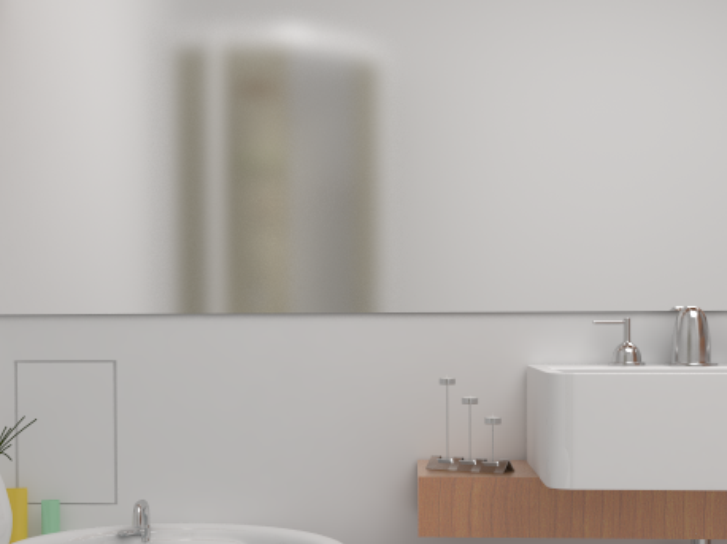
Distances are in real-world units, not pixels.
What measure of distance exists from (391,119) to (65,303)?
2.80 feet

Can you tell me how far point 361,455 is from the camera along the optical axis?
10.5 ft

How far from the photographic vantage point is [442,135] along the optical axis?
3202 millimetres

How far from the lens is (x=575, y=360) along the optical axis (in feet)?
10.4

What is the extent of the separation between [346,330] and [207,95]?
622mm

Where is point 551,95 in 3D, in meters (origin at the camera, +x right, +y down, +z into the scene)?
(0.42, -0.39, 3.20)

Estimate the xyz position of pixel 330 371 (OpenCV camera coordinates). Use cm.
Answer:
(-7, 23, 320)

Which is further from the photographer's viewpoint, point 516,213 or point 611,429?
point 516,213

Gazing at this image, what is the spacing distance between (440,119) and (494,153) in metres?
0.14

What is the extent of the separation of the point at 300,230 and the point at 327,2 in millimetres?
517

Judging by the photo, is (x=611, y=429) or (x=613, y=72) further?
(x=613, y=72)

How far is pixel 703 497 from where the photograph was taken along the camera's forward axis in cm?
281

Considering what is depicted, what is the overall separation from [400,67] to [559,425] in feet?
3.21

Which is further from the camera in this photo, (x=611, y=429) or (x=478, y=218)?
(x=478, y=218)

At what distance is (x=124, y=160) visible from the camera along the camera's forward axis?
3223mm

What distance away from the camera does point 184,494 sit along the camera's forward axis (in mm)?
3199

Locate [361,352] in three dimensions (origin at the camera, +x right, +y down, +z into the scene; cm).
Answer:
(-1, 18, 320)

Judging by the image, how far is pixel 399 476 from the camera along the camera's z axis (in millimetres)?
3186

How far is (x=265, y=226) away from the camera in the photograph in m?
3.21

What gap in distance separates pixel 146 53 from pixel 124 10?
110mm

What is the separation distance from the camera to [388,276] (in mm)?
3193
